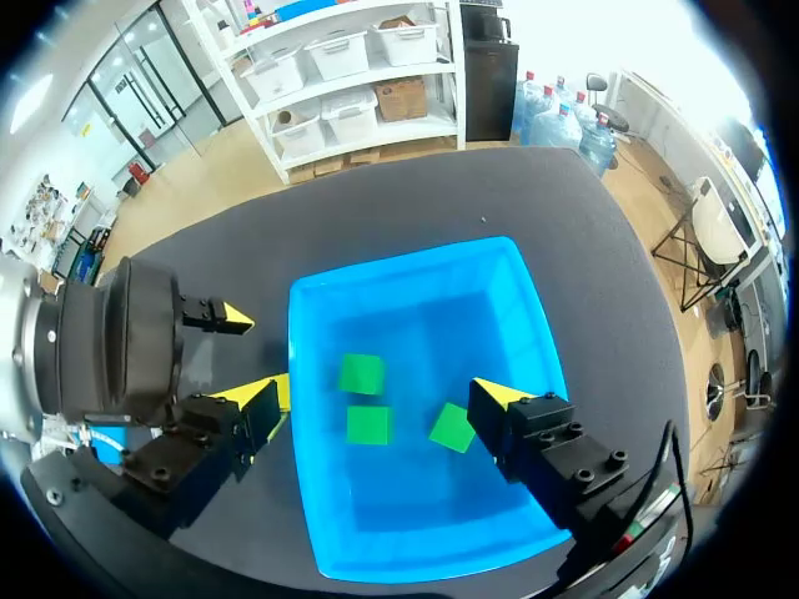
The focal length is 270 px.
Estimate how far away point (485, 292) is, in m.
0.226
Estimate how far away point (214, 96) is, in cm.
197.0
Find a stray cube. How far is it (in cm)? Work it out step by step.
Location: (362, 377)
Endpoints: (341, 371), (383, 376)
Size in the image = sqrt((383 - 341)^2 + (376 - 371)^2) = 42 px
Real size ≈ 3.2 cm
Depth = focal length * real size / size in the image = 270 * 3.2 / 42 = 20.6 cm
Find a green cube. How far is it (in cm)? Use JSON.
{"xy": [453, 431], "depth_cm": 15.8}
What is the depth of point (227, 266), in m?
0.314
